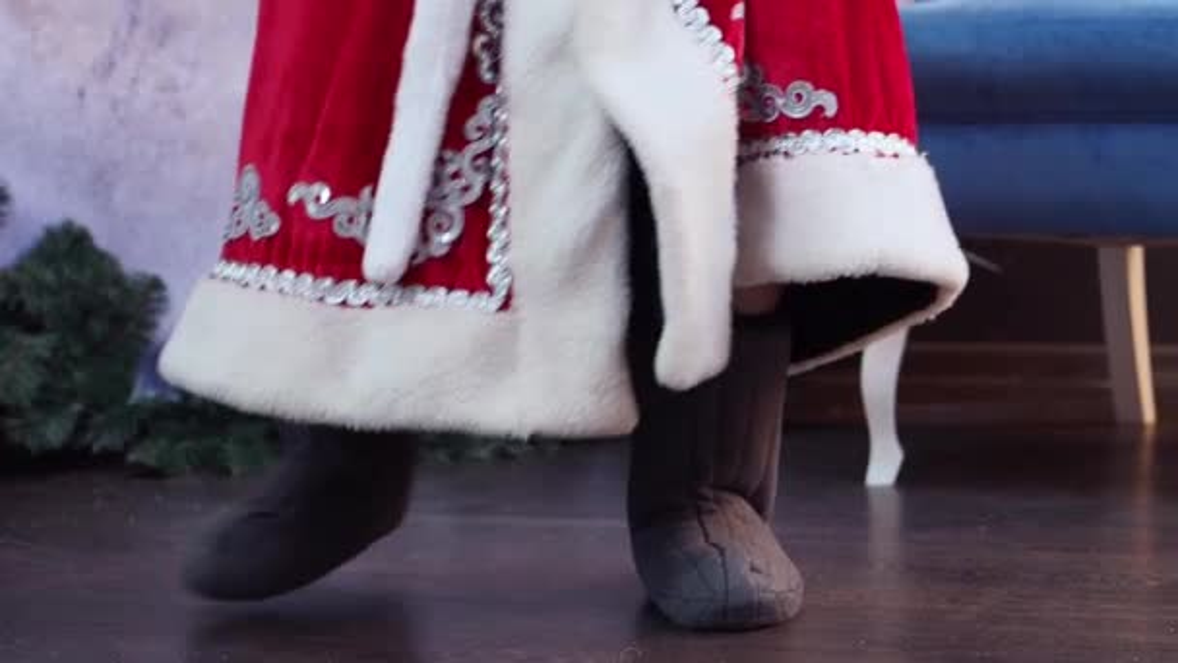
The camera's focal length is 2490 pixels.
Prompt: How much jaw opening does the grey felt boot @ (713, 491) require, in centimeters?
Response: around 11.8 centimeters

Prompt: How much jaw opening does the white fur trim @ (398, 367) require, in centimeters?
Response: around 8.8 centimeters

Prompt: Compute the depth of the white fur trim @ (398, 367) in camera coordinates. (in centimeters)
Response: around 187.9 centimeters

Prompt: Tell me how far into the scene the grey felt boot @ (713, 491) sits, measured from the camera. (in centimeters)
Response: around 206.2 centimeters

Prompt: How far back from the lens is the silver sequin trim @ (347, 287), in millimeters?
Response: around 1915 millimeters

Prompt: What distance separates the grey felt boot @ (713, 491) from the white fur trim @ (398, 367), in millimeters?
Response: around 326 millimeters

